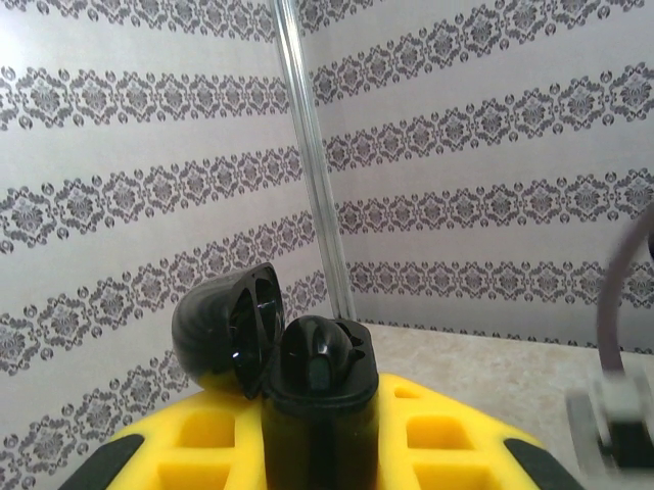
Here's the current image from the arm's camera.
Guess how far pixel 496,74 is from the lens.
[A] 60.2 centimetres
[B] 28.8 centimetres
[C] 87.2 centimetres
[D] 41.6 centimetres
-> A
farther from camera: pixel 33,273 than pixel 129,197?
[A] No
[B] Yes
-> A
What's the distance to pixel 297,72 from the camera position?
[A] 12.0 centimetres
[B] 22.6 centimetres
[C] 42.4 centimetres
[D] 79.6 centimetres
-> D
